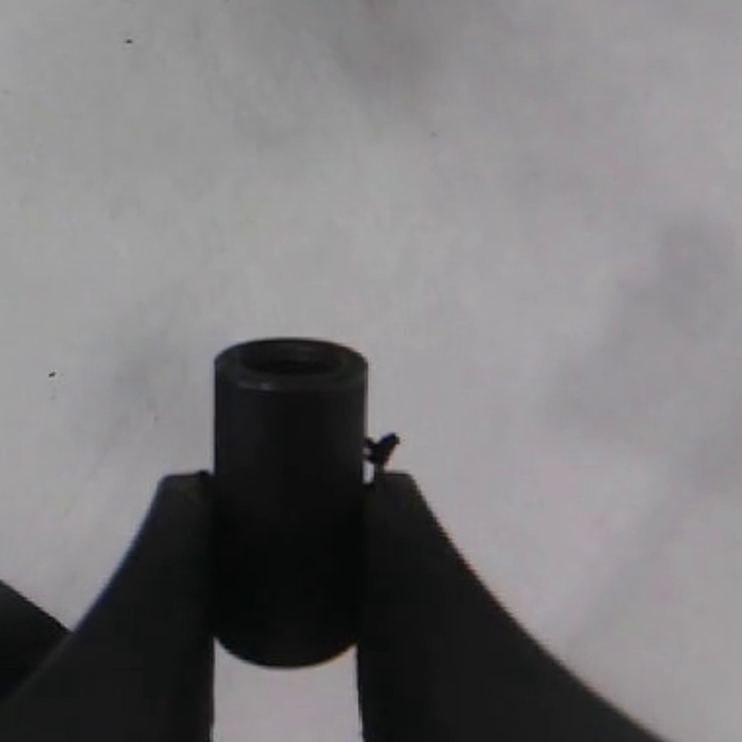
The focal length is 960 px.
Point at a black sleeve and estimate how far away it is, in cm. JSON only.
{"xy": [286, 410], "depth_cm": 10.4}
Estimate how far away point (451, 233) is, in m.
0.29
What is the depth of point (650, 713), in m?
0.28
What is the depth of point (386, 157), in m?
0.30
